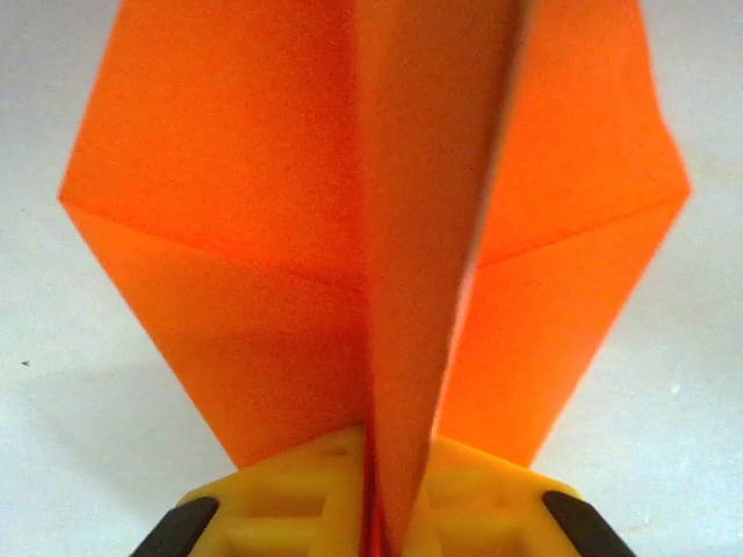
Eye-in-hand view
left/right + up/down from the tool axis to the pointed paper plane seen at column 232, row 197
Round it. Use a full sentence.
The end effector points straight at the pointed paper plane seen at column 232, row 197 after shifting 3 centimetres to the left and 5 centimetres up.

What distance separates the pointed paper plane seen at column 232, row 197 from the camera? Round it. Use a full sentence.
The estimated depth of the pointed paper plane seen at column 232, row 197 from the camera is 8 centimetres.

